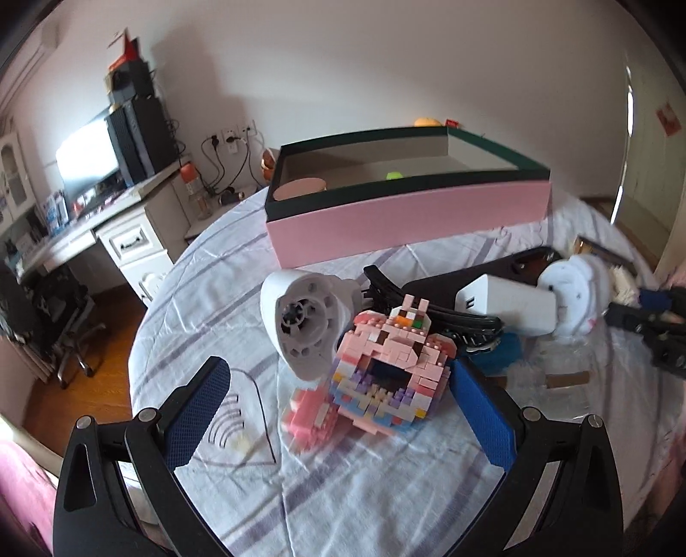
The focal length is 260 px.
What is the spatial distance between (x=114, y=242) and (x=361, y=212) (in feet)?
3.502

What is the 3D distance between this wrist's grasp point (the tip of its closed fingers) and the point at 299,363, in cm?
2.1

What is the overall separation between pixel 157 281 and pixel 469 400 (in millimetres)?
1162

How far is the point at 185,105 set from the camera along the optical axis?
923mm

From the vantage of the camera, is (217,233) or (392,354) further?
(217,233)

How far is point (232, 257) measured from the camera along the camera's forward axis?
241 mm

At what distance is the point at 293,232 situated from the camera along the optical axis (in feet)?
0.651

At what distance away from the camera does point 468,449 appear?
91 millimetres

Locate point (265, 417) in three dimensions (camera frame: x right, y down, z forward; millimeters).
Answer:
(-37, 70, 120)

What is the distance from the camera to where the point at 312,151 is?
0.364m

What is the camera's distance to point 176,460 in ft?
0.186

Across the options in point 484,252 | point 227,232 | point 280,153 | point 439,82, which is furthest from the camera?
point 439,82

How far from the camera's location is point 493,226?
21.6 cm

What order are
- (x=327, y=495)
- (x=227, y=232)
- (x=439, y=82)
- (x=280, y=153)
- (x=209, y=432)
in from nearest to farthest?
1. (x=327, y=495)
2. (x=209, y=432)
3. (x=227, y=232)
4. (x=280, y=153)
5. (x=439, y=82)

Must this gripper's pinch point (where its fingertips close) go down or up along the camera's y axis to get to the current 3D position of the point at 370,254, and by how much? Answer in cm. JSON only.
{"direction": "up", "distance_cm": 5.8}

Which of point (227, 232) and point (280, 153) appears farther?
point (280, 153)

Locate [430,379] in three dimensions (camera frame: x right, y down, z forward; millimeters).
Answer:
(38, 39, 97)

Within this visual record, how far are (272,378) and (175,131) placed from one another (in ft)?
4.667

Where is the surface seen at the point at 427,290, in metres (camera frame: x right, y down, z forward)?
(0.057, 0.005, 0.161)

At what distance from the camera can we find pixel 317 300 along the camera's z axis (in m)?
0.137

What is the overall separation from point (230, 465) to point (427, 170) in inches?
15.52

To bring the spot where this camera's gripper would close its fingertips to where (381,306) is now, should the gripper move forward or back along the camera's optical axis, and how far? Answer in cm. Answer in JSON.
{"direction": "forward", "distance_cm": 2.7}

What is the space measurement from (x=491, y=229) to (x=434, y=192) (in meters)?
0.078

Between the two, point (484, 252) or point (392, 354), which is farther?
point (484, 252)

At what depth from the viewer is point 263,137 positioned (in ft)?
3.691

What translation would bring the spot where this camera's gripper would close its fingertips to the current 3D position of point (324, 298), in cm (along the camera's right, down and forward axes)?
(-0.6, -2.6, 0.9)

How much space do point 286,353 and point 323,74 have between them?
1.315m
